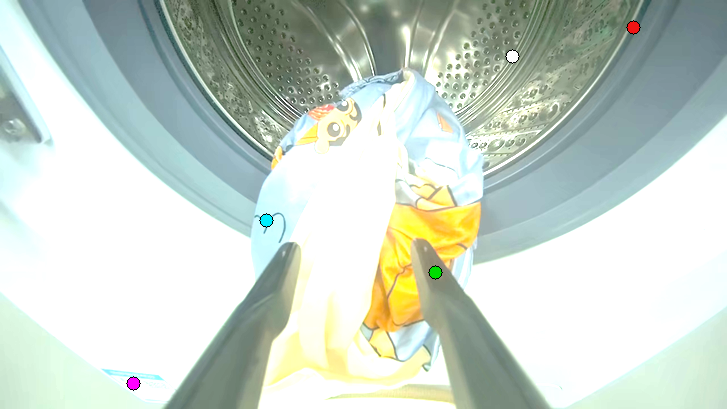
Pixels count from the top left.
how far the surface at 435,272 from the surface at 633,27 around 19.5 cm
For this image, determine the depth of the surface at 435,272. around 8.1 cm
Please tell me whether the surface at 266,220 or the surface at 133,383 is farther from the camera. the surface at 133,383
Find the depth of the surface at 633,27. around 15.2 cm
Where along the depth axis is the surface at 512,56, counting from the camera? around 40.2 cm
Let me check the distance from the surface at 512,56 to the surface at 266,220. around 42.9 cm
